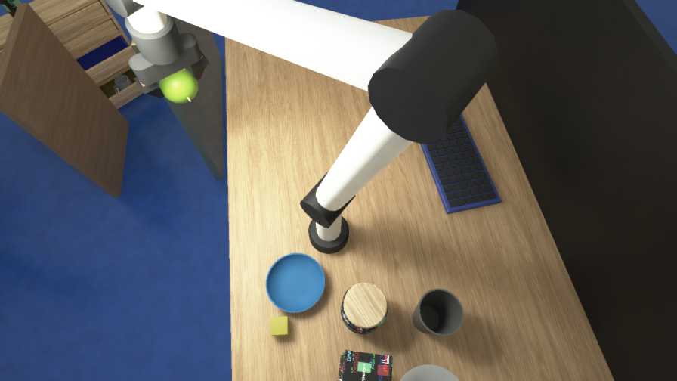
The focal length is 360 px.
<question>Quick one: depth of the jar at column 363, row 308?</question>
<answer>Roughly 24.8 inches.</answer>
<question>What's the z-distance of pixel column 407, row 371 from the camera?</question>
<answer>Roughly 26.5 inches.</answer>
<question>Okay, pixel column 349, row 309 versus the bowl at column 295, row 283: which one's closer to the camera?</question>
<answer>Pixel column 349, row 309.</answer>
<question>What's the distance from my viewpoint to the block at column 279, row 326?</question>
<answer>Roughly 26.6 inches.</answer>
<question>How far off is pixel column 554, row 21 from whoever took this picture?</question>
<answer>Roughly 27.6 inches.</answer>
